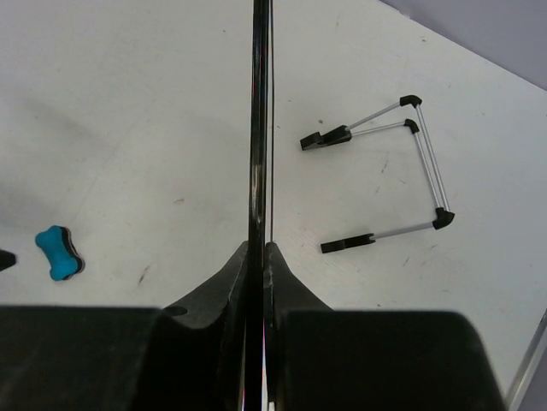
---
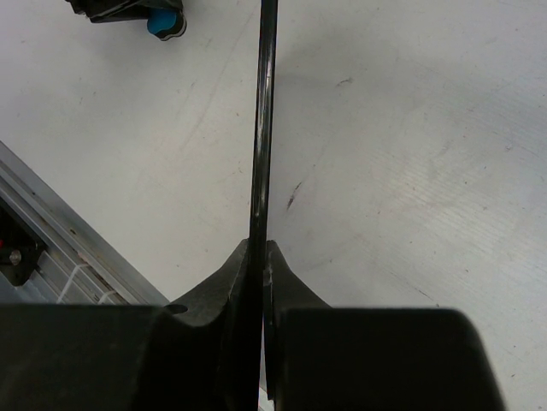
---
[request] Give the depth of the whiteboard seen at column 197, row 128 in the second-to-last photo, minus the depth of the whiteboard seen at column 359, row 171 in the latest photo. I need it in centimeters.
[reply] 19.9cm
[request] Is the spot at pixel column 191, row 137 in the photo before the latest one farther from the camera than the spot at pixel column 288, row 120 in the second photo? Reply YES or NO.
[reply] YES
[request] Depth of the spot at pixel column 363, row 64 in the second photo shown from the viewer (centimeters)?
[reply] Around 29.4cm
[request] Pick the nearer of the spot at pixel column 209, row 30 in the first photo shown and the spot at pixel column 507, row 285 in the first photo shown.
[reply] The spot at pixel column 507, row 285 in the first photo shown
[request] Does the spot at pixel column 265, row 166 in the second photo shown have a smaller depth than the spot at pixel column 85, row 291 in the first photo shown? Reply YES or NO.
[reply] YES
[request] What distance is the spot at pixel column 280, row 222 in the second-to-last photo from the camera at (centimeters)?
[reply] Around 46.4cm
